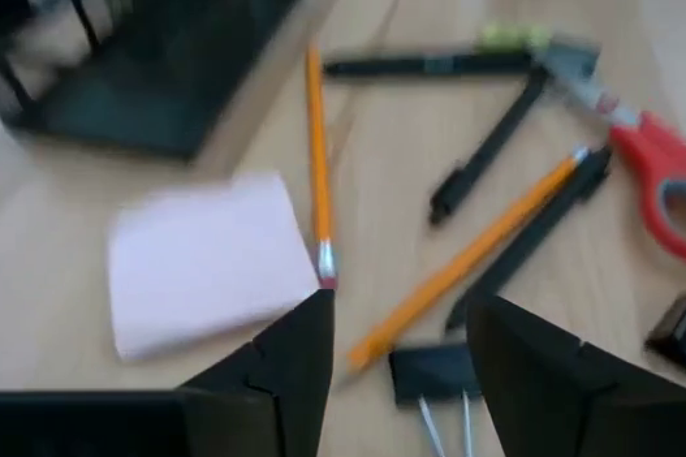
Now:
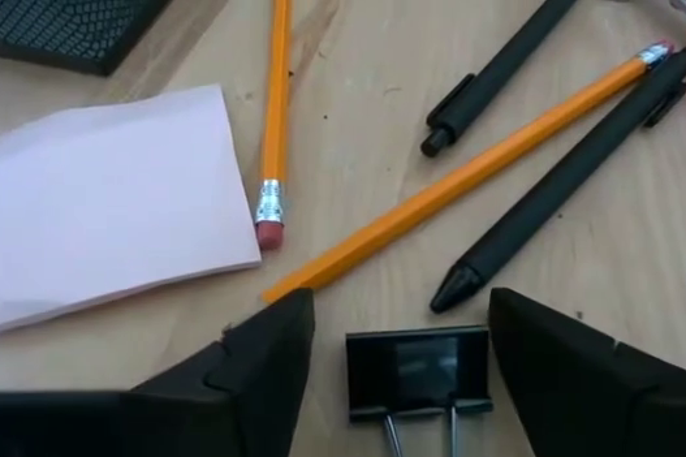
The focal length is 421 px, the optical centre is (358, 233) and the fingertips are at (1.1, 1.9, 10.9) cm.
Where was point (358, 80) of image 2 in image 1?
[377, 167]
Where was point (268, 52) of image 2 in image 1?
[310, 146]
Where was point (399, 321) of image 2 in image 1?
[424, 340]
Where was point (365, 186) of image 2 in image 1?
[390, 246]
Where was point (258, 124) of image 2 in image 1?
[309, 198]
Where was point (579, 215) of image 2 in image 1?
[540, 267]
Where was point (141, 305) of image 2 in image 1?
[246, 333]
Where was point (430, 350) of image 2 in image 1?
[446, 359]
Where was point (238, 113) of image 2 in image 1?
[295, 190]
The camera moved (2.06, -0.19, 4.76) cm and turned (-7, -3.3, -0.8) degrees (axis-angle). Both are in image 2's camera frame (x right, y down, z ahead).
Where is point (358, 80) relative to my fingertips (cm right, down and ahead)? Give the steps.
Match in image 1: (377, 167)
Lens distortion: small
Corrected for the turn = (377, 167) rotated by (7, 3.3, 0.8) degrees = (404, 113)
Parallax in x = 404 - 358 = 46 px
Pixels from centre = 404 - 358 = 46 px
Depth = (focal length · move right - pixels from centre · move ahead) / parallax = (421 · 2.06 - 46 · 4.76) / 46 = (867.26 - 218.96) / 46 = 648.3 / 46 = 14.1 cm
Right of the camera = (x - centre x) · depth / focal length = (358 - 358) · 14.1 / 421 = 0.0 cm
Down from the camera = (y - centre y) · depth / focal length = (80 - 233) · 14.1 / 421 = -5.1 cm
From the fingertips = (right, down, depth) - fingertips = (0.0, -5.1, 14.1) - (1.1, 1.9, 10.9) = (-1.1, -7.0, 3.2) cm
Between the fingers? no
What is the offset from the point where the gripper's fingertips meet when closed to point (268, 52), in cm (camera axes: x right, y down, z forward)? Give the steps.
Match in image 1: (310, 146)
Lens distortion: small
Corrected for the turn = (310, 146) rotated by (7, 3.3, 0.8) degrees = (335, 91)
Parallax in x = 335 - 268 = 67 px
Pixels from centre = 335 - 358 = -23 px
Depth = (focal length · move right - pixels from centre · move ahead) / parallax = (421 · 2.06 - (-23) · 4.76) / 67 = (867.26 - (-109.48)) / 67 = 976.74 / 67 = 14.6 cm
Right of the camera = (x - centre x) · depth / focal length = (268 - 358) · 14.6 / 421 = -3.1 cm
Down from the camera = (y - centre y) · depth / focal length = (52 - 233) · 14.6 / 421 = -6.3 cm
From the fingertips = (right, down, depth) - fingertips = (-3.1, -6.3, 14.6) - (1.1, 1.9, 10.9) = (-4.2, -8.2, 3.7) cm
Between the fingers? no
